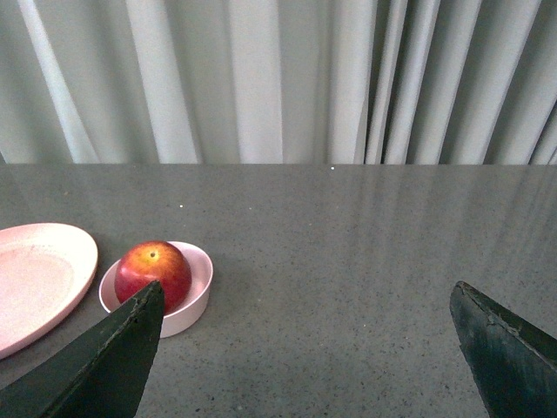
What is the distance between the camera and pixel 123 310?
8.4 cm

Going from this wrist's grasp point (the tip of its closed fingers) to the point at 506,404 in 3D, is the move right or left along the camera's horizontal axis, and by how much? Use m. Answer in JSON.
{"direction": "right", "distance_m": 0.044}

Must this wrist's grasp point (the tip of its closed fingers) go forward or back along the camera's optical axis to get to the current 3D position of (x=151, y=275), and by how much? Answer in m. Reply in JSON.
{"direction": "forward", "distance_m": 0.243}

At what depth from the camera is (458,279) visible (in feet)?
1.441

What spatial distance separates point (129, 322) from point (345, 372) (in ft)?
0.981

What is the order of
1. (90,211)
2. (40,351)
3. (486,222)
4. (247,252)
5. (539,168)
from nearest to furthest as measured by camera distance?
(40,351) → (247,252) → (486,222) → (90,211) → (539,168)

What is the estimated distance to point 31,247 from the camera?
0.484 m

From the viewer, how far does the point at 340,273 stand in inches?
17.65

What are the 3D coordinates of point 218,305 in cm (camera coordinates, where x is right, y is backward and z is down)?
(-7.1, -40.4, 10.7)

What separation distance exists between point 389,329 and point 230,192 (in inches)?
14.86

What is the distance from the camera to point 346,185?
663 mm

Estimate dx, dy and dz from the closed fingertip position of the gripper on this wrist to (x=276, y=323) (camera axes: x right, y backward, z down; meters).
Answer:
(-0.011, -0.281, 0.099)

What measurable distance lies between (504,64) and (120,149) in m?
0.755

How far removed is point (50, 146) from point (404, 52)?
0.749 m

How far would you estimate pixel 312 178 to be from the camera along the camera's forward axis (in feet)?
2.265

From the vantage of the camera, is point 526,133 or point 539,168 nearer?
point 526,133

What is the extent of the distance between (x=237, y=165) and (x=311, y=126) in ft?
0.584

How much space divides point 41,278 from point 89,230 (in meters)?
0.113

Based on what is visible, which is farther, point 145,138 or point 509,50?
point 145,138

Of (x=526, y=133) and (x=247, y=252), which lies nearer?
(x=247, y=252)

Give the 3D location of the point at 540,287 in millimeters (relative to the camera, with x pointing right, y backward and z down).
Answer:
(324, -426, 93)

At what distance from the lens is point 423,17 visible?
0.547 meters

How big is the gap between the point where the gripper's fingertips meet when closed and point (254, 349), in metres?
0.280

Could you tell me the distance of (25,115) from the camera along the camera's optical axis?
713 mm

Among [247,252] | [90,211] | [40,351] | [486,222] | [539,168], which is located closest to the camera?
[40,351]

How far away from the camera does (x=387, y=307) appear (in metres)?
0.400

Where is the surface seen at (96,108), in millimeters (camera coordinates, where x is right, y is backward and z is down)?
(-361, -680, -207)
